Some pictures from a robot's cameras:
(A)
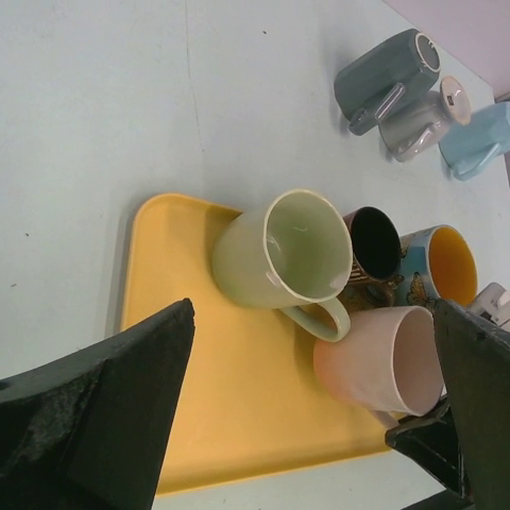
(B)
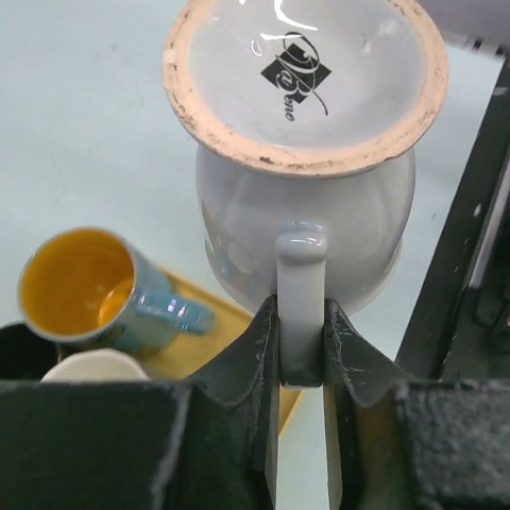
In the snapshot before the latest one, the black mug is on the right.
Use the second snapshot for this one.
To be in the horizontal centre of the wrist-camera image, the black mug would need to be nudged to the right.
